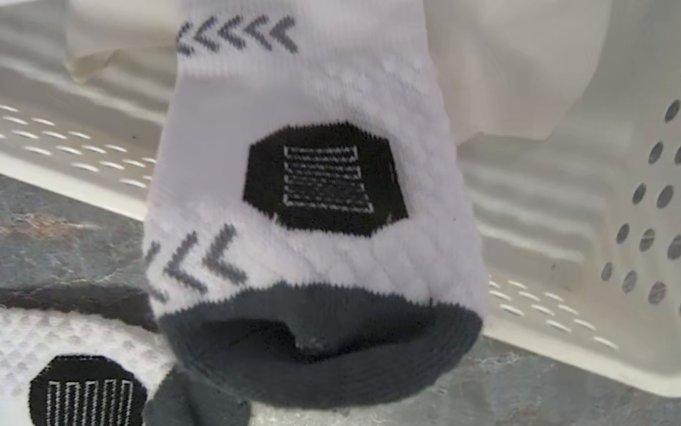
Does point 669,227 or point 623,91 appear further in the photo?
point 623,91

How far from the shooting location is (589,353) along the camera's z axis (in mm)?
137

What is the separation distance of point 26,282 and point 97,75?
9.2 centimetres

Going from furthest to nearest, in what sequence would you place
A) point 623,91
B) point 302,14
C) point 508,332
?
1. point 623,91
2. point 302,14
3. point 508,332

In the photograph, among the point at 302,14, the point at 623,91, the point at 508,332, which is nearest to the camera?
the point at 508,332

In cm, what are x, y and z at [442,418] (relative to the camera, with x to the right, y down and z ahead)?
(4.7, 8.8, 22.5)

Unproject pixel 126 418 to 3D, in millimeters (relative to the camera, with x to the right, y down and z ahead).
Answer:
(-97, 87, 224)

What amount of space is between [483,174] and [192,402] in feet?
0.495

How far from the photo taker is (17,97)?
0.729 feet

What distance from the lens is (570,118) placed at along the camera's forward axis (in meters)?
0.210

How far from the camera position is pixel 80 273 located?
9.02 inches

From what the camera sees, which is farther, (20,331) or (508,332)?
(20,331)

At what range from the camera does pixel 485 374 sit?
223 millimetres

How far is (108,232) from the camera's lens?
227 millimetres

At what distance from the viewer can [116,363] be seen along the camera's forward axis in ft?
0.715

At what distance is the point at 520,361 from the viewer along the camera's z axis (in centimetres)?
22.2

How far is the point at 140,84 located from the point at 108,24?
24 mm

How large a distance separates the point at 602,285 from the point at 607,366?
64mm

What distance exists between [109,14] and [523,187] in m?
0.174

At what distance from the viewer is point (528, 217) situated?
21.5 cm

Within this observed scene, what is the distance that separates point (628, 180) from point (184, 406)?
195 mm

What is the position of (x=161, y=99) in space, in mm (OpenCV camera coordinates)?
(-74, -43, 220)
